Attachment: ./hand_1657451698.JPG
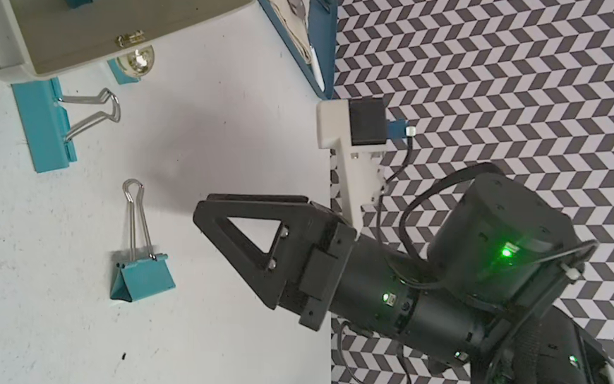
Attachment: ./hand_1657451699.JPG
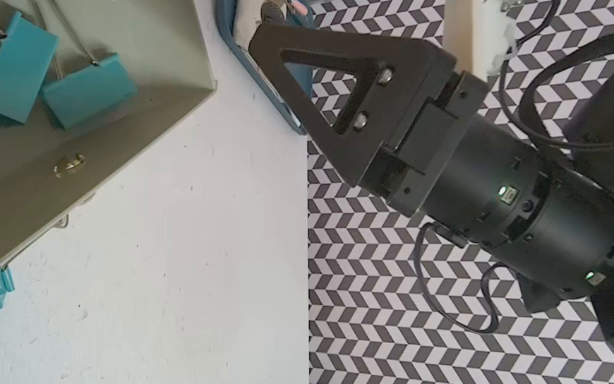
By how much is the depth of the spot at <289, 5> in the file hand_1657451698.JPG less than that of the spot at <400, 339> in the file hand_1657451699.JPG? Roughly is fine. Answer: 205 millimeters
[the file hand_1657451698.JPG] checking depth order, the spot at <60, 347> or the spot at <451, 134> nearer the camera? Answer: the spot at <60, 347>
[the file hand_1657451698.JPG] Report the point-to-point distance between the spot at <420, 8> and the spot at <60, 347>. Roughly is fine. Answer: 798 millimeters
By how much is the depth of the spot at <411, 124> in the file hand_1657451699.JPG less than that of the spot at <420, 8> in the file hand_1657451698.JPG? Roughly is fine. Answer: 661 millimeters
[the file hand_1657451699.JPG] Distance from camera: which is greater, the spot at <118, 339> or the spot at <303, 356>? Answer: the spot at <303, 356>
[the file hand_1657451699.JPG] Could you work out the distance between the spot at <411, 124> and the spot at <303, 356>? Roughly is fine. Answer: 655 millimeters
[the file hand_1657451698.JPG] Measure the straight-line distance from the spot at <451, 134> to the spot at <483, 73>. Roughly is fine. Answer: 108 millimeters
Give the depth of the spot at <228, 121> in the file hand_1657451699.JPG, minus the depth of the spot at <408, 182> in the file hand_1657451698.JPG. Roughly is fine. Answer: -324 millimeters
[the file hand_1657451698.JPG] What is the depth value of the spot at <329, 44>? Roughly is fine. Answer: 849 millimeters
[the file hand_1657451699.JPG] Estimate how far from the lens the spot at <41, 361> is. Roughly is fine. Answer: 288 millimeters
